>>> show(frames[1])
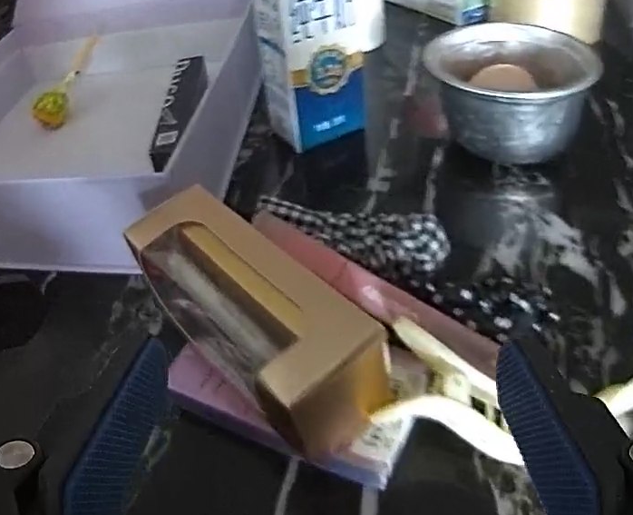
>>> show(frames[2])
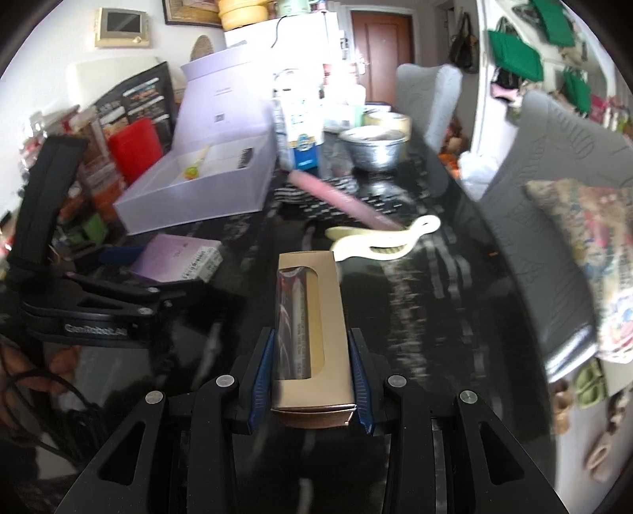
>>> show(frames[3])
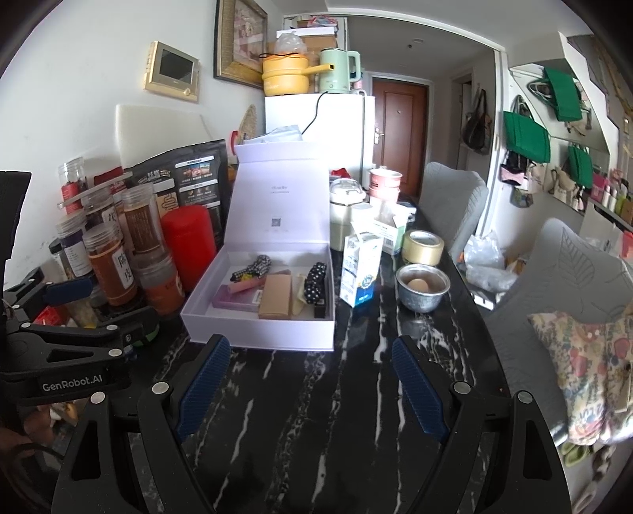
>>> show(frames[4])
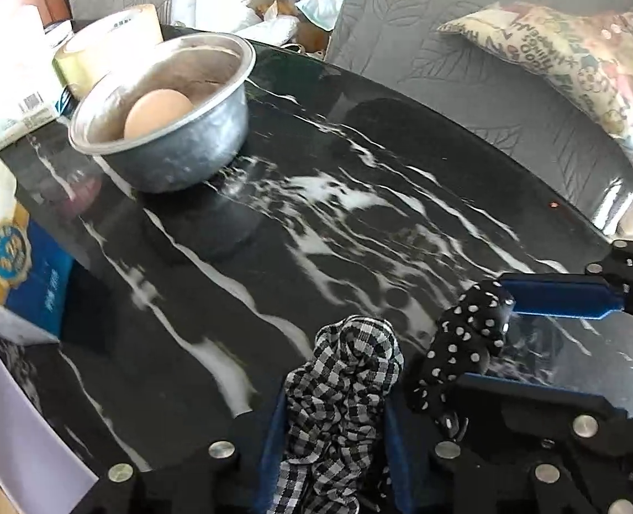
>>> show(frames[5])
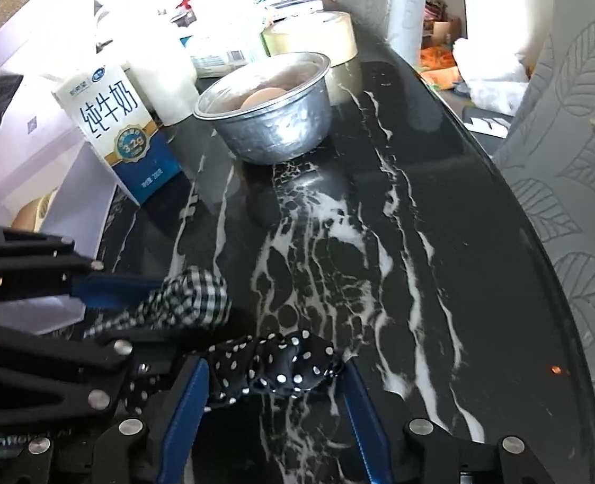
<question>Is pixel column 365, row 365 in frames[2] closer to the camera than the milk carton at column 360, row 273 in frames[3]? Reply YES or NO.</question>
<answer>YES</answer>
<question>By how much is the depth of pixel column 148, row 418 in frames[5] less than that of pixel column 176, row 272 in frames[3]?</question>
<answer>0.305 meters</answer>
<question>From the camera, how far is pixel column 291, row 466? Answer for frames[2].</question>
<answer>roughly 0.107 meters</answer>
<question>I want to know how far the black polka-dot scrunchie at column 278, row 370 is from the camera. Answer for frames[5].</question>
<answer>roughly 0.112 meters</answer>
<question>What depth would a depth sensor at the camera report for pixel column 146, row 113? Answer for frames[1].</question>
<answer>roughly 0.372 meters</answer>
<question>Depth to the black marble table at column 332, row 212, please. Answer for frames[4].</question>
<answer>roughly 0.172 meters</answer>
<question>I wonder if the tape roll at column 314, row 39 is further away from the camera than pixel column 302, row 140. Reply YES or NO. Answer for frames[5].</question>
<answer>YES</answer>
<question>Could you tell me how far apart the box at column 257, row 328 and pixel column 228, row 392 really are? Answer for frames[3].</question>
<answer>roughly 0.097 meters</answer>
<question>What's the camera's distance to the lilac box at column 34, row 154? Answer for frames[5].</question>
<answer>roughly 0.289 meters</answer>
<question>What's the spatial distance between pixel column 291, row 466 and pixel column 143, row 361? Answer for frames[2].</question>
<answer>roughly 0.145 meters</answer>
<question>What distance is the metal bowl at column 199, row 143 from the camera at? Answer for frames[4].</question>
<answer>roughly 0.151 meters</answer>
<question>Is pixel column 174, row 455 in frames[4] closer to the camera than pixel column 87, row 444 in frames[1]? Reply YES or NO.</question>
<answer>NO</answer>
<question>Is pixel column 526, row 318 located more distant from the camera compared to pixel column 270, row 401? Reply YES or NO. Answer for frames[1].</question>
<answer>YES</answer>
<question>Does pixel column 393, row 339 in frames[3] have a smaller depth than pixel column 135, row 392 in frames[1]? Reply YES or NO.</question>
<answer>NO</answer>
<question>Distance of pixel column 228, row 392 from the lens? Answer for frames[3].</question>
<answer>roughly 0.273 meters</answer>
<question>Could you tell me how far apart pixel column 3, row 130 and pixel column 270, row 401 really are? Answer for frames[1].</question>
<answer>roughly 0.355 meters</answer>
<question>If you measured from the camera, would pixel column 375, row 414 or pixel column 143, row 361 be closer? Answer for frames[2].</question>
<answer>pixel column 375, row 414</answer>
